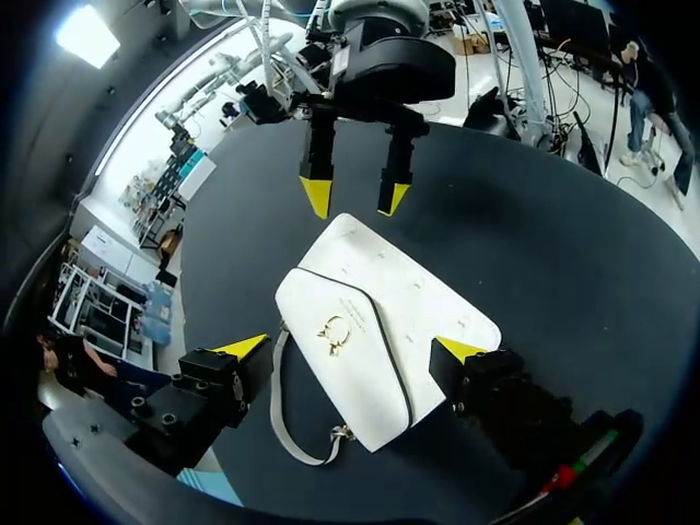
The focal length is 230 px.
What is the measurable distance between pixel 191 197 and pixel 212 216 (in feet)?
2.65

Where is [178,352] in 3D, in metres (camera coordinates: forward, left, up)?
(2.070, 2.063, -1.109)

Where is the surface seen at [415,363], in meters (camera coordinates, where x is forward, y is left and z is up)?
(0.150, -0.047, -0.074)

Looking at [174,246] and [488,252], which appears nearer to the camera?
[488,252]

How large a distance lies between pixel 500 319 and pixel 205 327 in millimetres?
513

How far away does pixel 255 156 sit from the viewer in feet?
2.62

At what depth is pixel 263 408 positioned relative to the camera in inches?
9.90

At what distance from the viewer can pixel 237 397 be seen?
2.81 inches

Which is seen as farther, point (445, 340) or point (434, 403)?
point (434, 403)

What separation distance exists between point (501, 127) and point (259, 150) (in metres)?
1.13

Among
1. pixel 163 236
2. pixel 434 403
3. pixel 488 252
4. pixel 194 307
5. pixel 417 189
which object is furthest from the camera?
pixel 163 236

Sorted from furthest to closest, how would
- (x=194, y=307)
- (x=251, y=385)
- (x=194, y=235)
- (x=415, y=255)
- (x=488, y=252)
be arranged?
(x=194, y=235) → (x=194, y=307) → (x=415, y=255) → (x=488, y=252) → (x=251, y=385)

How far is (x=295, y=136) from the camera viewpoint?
0.67m

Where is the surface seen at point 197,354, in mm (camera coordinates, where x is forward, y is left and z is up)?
(71, 60, -37)

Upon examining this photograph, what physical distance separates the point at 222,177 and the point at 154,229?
4.53m

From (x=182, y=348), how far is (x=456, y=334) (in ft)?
9.76

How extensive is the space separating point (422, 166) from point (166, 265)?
17.549 ft

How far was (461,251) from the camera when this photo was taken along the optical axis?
0.752 ft

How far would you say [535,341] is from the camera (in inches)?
5.83

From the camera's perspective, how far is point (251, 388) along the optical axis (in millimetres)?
84

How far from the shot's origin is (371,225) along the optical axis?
1.015ft

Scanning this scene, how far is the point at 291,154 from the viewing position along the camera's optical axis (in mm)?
592

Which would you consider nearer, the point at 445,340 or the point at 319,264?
the point at 445,340
